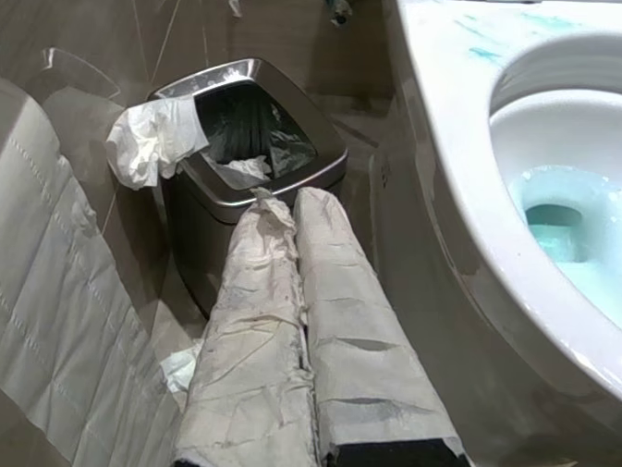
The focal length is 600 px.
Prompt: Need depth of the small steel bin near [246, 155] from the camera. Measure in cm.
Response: 84.5 cm

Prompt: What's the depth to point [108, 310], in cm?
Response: 32.2 cm

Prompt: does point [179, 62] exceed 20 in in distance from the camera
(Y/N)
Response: Y

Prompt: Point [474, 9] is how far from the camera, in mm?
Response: 634 mm

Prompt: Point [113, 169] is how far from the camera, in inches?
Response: 24.3 in

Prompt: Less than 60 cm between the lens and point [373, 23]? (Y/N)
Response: N

